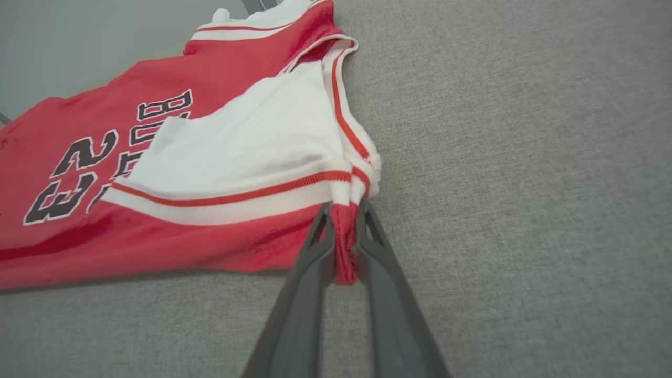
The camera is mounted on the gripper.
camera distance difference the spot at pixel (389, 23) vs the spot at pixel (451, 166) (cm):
8.6
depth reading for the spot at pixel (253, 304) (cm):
12.1
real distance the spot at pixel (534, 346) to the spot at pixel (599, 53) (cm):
16.1
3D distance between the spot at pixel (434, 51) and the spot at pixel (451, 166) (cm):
9.7
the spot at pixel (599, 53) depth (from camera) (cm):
13.8
